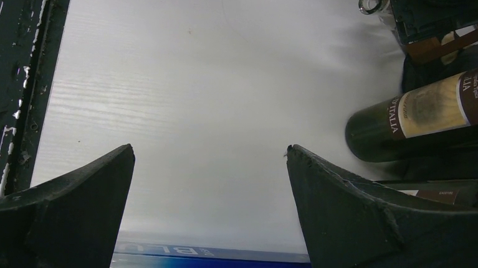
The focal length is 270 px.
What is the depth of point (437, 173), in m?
0.30
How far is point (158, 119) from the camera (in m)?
0.30
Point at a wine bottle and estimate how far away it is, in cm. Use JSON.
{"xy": [422, 123], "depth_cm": 26.4}
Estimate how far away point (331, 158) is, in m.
0.35
